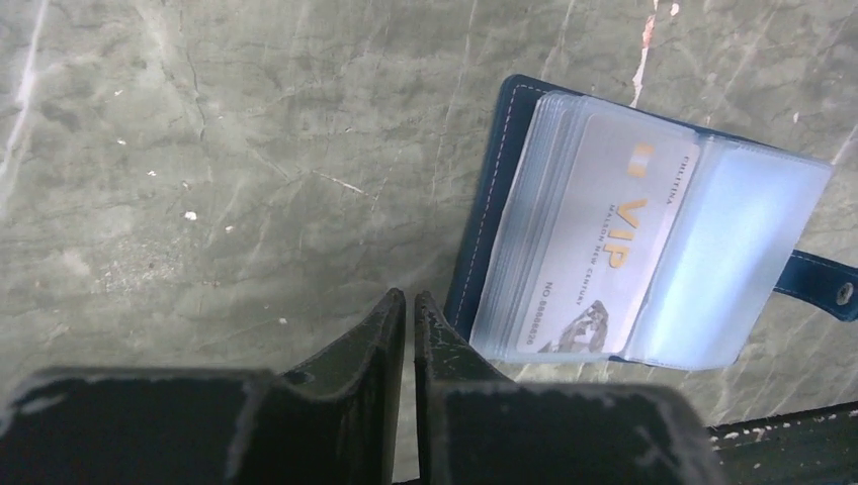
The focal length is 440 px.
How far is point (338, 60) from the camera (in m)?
0.127
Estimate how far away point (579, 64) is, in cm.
14.9
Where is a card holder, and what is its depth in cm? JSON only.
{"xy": [818, 280], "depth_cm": 18.4}
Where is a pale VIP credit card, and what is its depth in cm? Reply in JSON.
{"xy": [635, 157], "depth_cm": 15.1}
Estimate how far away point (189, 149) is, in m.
0.124
